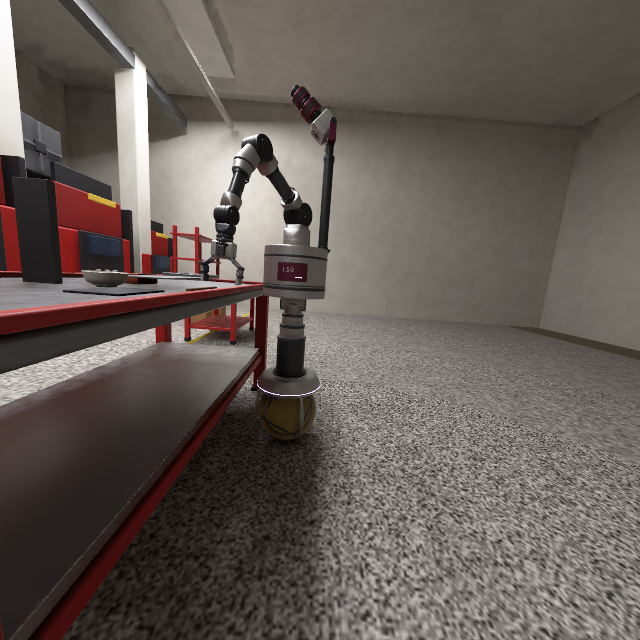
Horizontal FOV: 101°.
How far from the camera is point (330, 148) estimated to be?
1348 millimetres

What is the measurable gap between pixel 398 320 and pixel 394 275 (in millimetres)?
1293

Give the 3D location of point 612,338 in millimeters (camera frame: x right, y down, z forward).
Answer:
(6240, 395, 5619)

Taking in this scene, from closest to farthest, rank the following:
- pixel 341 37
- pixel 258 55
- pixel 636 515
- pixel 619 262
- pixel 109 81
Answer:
pixel 636 515
pixel 341 37
pixel 258 55
pixel 619 262
pixel 109 81

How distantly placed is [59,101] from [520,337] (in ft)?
39.93

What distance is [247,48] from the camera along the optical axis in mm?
5071

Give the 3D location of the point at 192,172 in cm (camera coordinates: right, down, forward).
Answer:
(-331.7, -383.8, 685.3)

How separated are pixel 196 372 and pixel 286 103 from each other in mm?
7649

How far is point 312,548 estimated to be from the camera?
0.94 metres

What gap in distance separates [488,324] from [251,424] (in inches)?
305.34

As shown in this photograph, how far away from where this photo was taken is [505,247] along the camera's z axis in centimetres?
714.5

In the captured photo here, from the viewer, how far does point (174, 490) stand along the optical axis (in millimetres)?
1141

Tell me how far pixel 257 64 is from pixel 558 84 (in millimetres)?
6188

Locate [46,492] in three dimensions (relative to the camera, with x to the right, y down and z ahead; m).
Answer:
(-0.701, 0.442, 0.675)

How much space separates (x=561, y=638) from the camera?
743mm

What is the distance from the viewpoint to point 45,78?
6112 millimetres

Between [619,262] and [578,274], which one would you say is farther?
[578,274]

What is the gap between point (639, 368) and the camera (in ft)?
12.43

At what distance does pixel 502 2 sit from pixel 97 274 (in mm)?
6508

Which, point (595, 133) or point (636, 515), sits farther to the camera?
point (595, 133)

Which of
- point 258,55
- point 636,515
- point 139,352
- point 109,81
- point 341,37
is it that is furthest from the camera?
point 109,81

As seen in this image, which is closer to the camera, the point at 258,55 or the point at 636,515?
the point at 636,515

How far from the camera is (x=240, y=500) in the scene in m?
1.11
